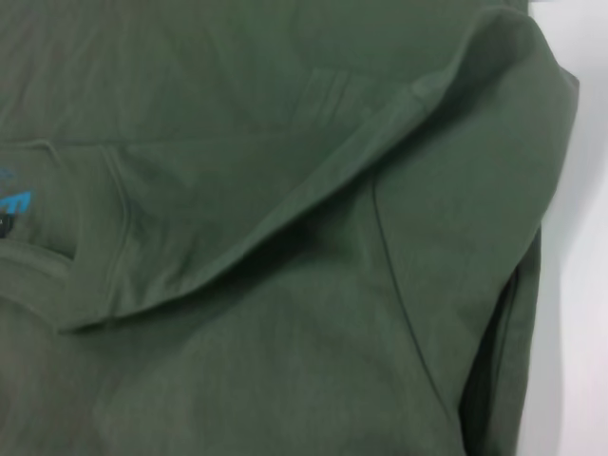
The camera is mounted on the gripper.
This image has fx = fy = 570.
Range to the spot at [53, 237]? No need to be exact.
Its depth is about 30 centimetres.
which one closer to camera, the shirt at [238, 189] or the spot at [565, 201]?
The nearer one is the spot at [565, 201].
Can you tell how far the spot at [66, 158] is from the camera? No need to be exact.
The spot at [66, 158] sits about 32 centimetres away.
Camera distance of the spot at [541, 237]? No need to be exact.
Roughly 23 centimetres from the viewpoint.
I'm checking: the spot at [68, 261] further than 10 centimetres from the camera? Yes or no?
yes
